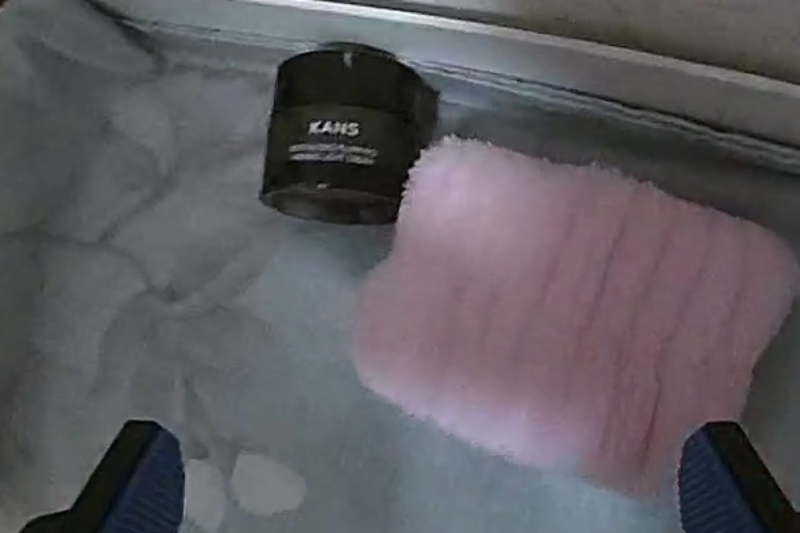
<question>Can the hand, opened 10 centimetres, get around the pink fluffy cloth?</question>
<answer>yes</answer>
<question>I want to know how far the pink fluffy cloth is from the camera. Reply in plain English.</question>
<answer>That's 14.8 centimetres.</answer>
